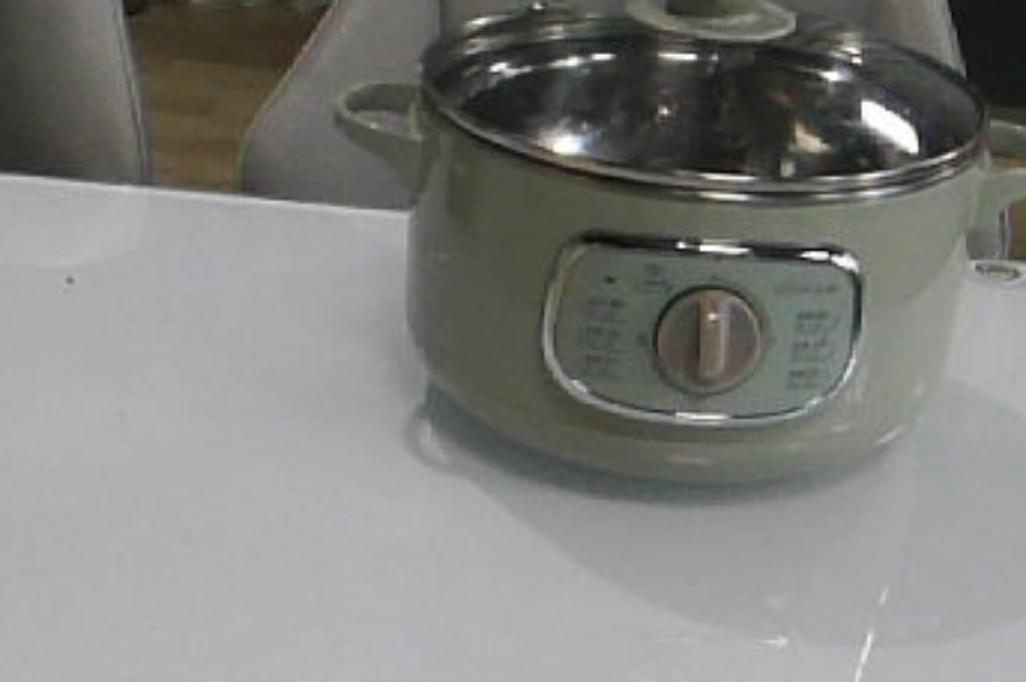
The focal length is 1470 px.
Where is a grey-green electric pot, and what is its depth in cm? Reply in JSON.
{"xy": [692, 225], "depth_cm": 53.0}
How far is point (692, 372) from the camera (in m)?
0.546
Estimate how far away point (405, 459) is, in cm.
62.5
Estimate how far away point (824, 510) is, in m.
0.614
